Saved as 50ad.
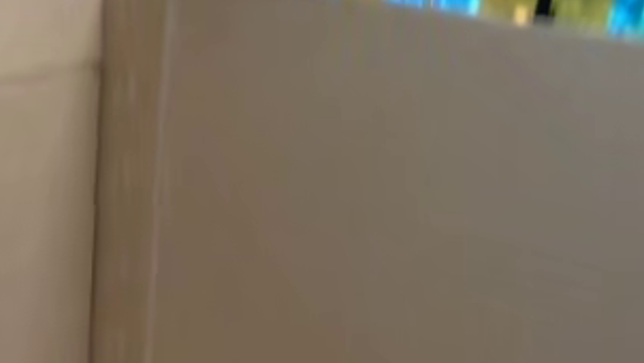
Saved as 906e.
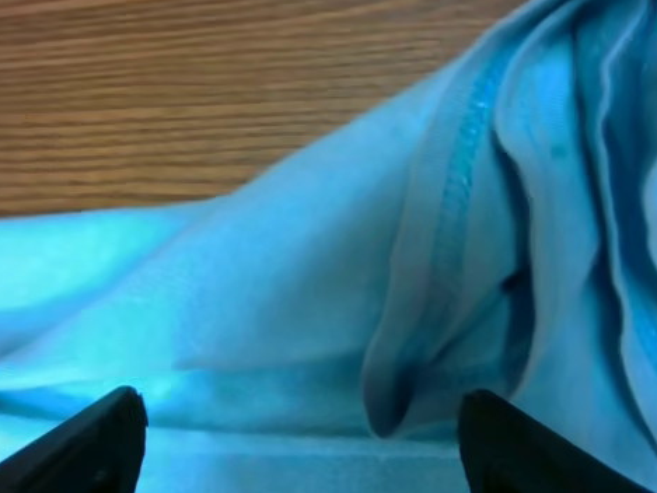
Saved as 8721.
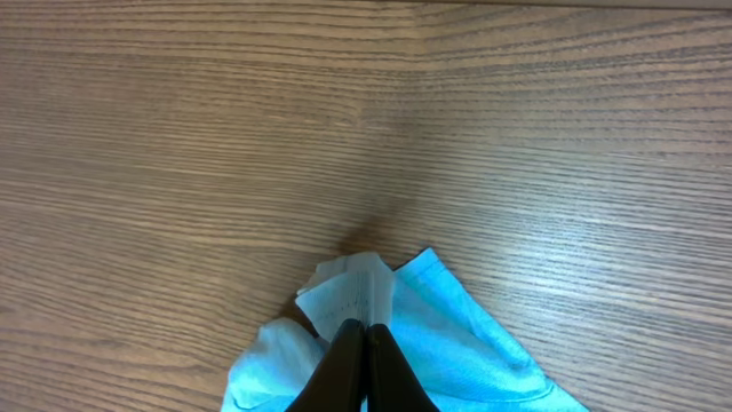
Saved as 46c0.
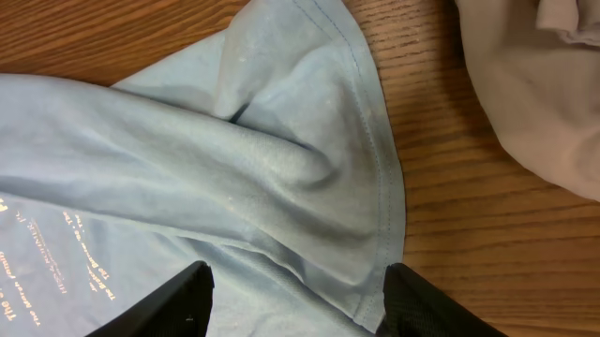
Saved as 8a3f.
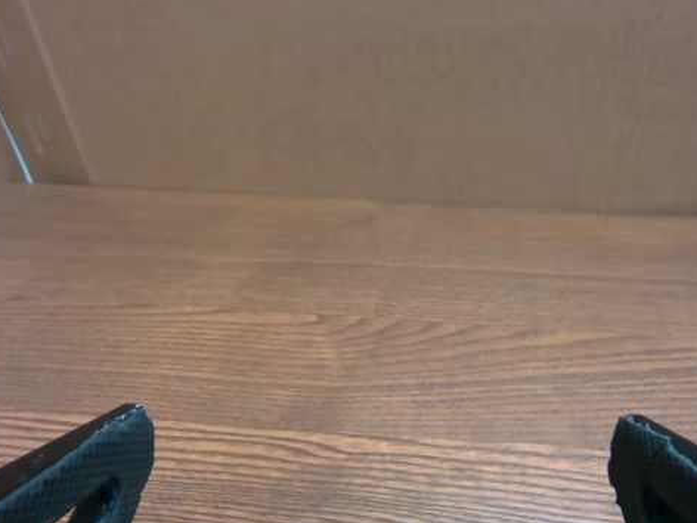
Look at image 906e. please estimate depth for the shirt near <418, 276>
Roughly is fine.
0.12 meters.

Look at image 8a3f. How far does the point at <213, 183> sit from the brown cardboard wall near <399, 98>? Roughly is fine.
0.27 meters.

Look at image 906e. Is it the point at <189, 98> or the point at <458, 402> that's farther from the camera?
The point at <189, 98>.

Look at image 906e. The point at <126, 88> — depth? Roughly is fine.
0.15 meters.

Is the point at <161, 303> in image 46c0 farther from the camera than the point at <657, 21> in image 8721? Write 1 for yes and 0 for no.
0

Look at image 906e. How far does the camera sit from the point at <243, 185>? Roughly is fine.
0.14 meters.

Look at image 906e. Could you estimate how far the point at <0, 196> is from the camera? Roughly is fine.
0.15 meters.

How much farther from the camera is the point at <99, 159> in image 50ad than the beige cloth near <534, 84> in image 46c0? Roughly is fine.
0.73 meters.

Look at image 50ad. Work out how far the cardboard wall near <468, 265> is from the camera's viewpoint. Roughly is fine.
0.74 meters.

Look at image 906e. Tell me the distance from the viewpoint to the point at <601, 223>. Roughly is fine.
0.11 meters.

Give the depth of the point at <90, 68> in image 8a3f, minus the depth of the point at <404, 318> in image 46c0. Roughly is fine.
0.50 meters.

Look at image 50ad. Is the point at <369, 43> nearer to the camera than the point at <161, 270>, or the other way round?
The point at <369, 43>.

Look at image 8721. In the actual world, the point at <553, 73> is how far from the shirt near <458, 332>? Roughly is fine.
0.16 meters.

